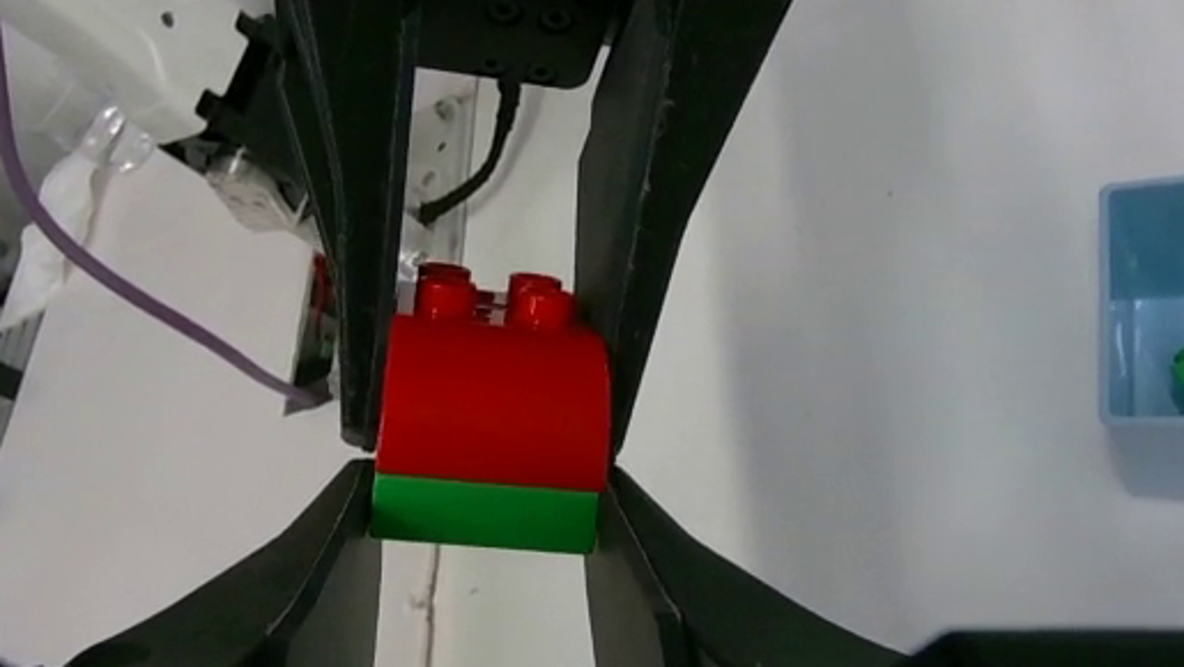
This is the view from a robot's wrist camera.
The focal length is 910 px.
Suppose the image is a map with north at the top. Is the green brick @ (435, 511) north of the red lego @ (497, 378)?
no

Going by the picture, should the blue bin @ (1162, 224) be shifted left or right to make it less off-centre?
left

